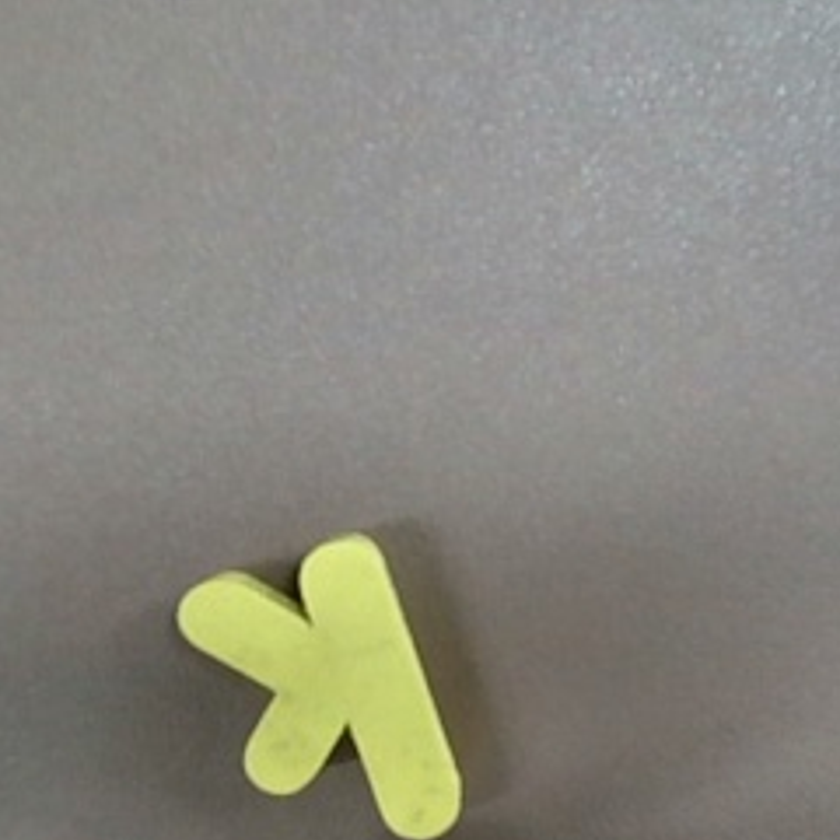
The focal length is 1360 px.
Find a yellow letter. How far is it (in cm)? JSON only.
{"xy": [330, 684], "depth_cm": 14.3}
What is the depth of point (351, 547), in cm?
14.1
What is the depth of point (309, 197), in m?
0.14
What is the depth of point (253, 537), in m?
0.15
